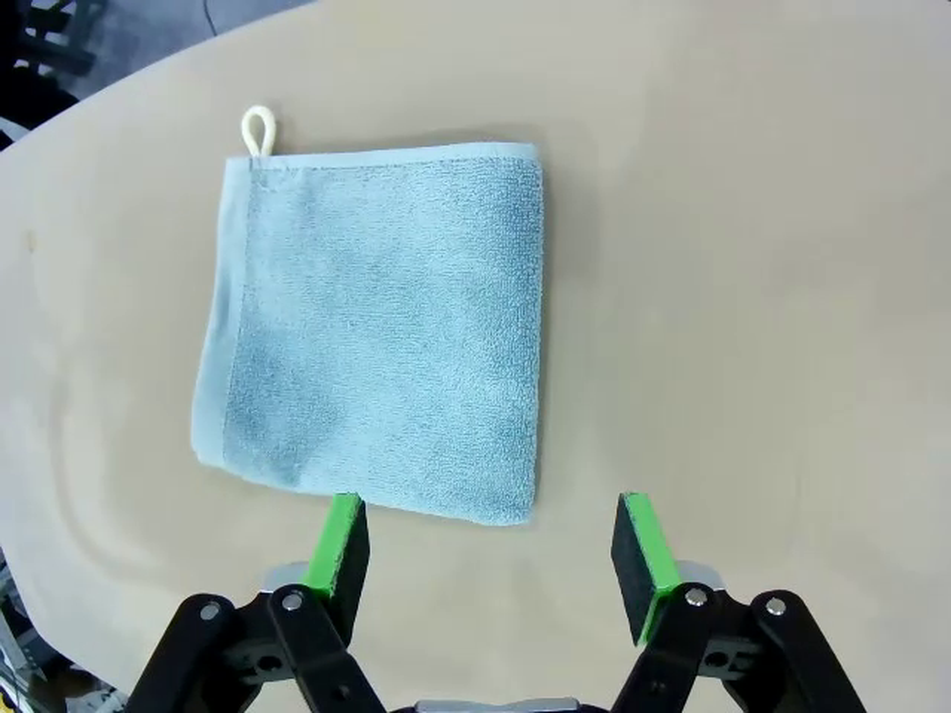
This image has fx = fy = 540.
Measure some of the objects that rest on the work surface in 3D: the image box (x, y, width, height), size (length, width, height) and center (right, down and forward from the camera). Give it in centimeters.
1. light blue towel: [192, 143, 350, 381]; [18.4, 18.3, 3.7]; [-6.2, -1.0, 25.5] cm

